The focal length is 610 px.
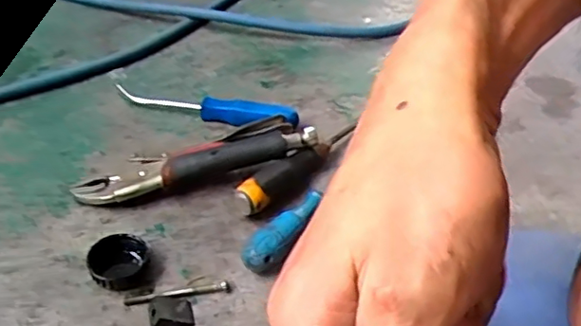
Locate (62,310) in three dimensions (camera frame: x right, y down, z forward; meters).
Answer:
(-0.165, 0.107, 0.437)

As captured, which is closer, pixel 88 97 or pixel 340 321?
pixel 340 321

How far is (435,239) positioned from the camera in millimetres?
165

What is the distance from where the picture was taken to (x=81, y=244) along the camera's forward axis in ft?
1.59

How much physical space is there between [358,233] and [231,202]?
356mm

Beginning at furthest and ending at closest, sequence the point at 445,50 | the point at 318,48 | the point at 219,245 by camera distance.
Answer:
the point at 318,48 > the point at 219,245 > the point at 445,50

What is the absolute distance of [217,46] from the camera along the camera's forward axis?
29.43 inches

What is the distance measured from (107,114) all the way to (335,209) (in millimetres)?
488

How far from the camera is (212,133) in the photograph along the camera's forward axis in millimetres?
605

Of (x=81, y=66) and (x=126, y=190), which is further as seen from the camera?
(x=81, y=66)

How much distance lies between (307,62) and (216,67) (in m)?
0.11

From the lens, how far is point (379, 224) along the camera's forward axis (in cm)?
17.4

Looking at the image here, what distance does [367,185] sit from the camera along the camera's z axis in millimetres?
186

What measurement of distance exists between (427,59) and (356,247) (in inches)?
2.89

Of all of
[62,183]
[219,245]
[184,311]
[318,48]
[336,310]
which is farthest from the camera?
[318,48]

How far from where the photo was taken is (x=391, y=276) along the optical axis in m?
0.16

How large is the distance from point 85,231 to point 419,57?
37.1cm

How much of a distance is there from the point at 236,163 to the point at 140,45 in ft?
0.88

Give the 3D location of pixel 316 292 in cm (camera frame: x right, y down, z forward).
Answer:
(0.8, 3.8, 17.6)

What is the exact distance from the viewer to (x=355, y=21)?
2.672 feet

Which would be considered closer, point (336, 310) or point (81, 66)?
point (336, 310)

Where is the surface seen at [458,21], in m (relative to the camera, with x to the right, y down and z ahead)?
(0.058, -0.049, 0.210)

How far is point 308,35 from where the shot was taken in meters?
0.78
